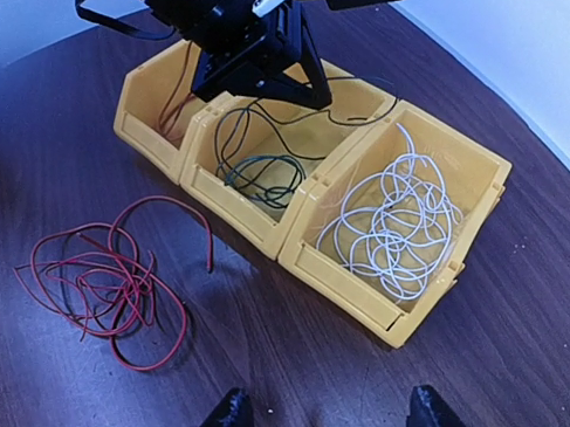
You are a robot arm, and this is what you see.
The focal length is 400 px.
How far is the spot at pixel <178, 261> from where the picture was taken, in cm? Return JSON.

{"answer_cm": 35.4}

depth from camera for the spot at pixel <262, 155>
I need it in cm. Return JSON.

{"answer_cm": 41.4}

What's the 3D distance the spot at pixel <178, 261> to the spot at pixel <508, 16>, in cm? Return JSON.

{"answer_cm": 49.9}

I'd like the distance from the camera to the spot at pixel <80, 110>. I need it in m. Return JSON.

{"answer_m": 0.470}

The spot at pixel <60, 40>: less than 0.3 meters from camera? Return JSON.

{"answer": false}

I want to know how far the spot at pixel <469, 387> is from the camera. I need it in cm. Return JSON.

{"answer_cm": 28.1}

